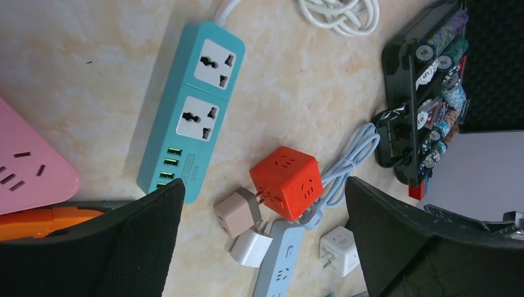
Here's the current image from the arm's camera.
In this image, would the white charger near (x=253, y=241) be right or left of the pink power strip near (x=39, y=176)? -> Right
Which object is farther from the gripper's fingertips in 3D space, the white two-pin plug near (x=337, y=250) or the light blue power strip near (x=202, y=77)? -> The white two-pin plug
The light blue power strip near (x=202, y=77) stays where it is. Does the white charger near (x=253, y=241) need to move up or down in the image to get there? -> Up
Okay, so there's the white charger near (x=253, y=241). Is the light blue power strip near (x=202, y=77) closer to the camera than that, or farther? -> Closer
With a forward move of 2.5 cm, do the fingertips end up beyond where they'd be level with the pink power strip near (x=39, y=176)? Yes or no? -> Yes
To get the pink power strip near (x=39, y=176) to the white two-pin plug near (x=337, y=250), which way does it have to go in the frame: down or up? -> Down
